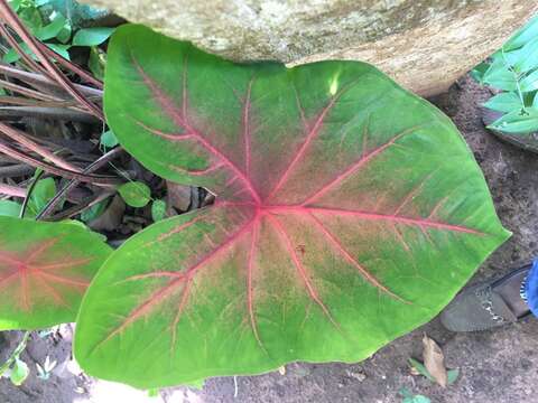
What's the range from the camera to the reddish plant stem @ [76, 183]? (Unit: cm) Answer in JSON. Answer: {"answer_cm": 95.2}
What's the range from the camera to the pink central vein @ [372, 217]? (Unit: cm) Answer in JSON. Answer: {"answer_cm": 69.6}
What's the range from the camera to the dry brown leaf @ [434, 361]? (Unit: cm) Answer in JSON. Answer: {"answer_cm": 109.2}
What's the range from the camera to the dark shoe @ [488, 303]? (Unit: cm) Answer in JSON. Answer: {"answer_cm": 107.8}
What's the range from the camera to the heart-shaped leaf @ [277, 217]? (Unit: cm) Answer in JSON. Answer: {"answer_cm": 71.9}
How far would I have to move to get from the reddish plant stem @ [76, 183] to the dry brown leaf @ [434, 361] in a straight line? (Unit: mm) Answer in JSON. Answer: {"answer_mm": 541}
